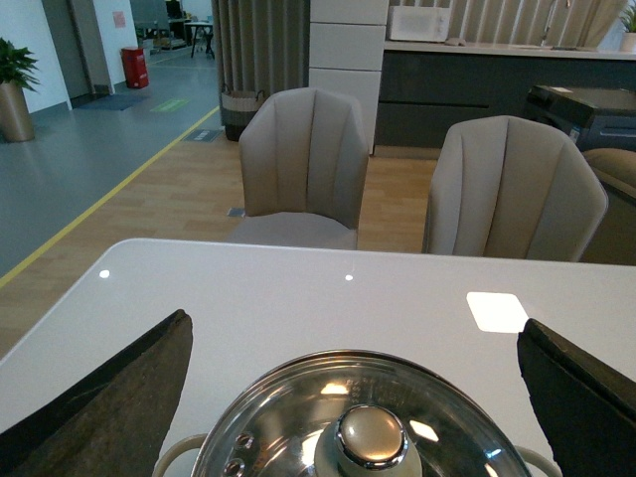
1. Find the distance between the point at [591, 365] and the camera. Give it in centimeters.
8.0 cm
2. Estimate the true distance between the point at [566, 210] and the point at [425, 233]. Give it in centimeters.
39.7 cm
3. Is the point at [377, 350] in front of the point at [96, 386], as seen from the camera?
no
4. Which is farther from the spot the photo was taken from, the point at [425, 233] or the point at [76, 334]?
the point at [425, 233]
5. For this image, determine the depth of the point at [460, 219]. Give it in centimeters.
119.4 cm
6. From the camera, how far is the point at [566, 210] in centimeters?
111.8 cm
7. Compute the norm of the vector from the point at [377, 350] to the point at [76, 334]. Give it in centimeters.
45.0 cm
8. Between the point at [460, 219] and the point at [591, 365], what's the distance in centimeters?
118.1 cm
